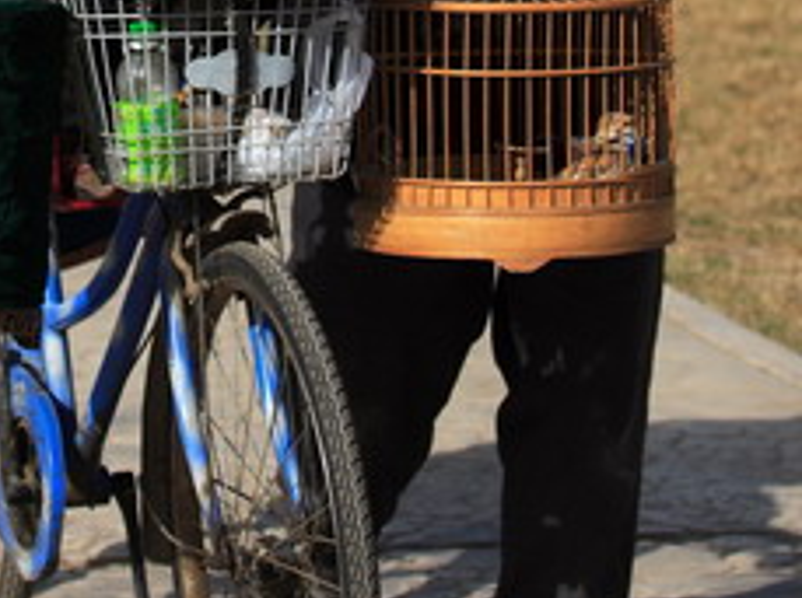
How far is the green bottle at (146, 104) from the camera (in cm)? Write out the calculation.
Edge pixels: (142, 17), (153, 190)
Real size ≈ 20.0 cm
Size in the image = sqrt((153 - 142)^2 + (190 - 17)^2) = 173 px
Focal length ≈ 7830 px
Depth = focal length * real size / size in the image = 7830 * 20.0 / 173 = 905.2 cm
